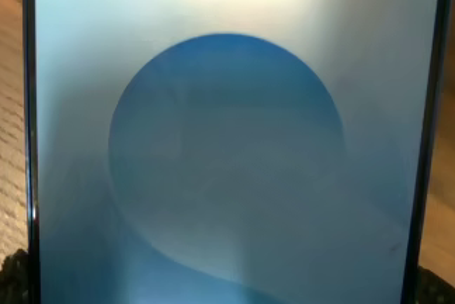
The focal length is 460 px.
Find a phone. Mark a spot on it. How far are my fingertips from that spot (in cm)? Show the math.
Where the fingertips would meet: pixel (217, 294), depth ~ 9.5 cm
Phone: pixel (236, 4), depth ~ 7.8 cm
Ahead = object depth - fingertip depth = 7.8 - 9.5 = -1.7 cm
Right of the fingertips ~ 0.3 cm
Down from the fingertips ~ -5.5 cm
Total distance = sqrt(ahead**2 + right**2 + down**2) = sqrt((-1.7)**2 + 0.3**2 + (-5.5)**2) = 5.8 cm
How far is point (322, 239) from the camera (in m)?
0.084
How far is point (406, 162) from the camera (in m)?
0.082
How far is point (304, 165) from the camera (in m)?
0.082
